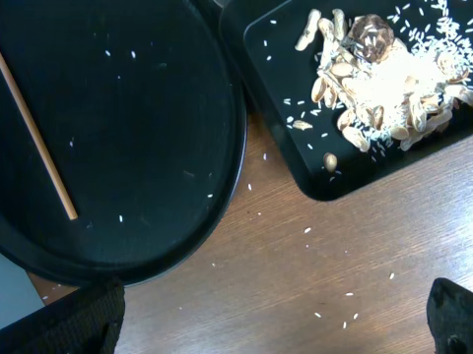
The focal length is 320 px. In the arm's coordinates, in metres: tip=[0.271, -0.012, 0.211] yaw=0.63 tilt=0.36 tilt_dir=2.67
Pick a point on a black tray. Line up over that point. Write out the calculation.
Black tray: pixel (280, 78)
Where the gripper would land: (310, 194)
Offset right in the image ≈ -0.032 m
Offset up in the image ≈ 0.104 m
Image right, in the arm's axes = (cos(yaw), sin(yaw)) = (cos(0.63), sin(0.63)) = (0.808, 0.589)
Image up, in the arm's axes = (-sin(yaw), cos(yaw)) = (-0.589, 0.808)
Move = offset right · image right + offset up · image up = -0.032 · (0.808, 0.589) + 0.104 · (-0.589, 0.808) = (-0.087, 0.065) m
Goal = tip + move = (0.271, -0.012) + (-0.087, 0.065) = (0.184, 0.053) m
Distance to move = √((-0.087)² + 0.065²) = 0.109 m
Lined up before moving (within 0.02 m)? 0.109 ≥ 0.02, so no
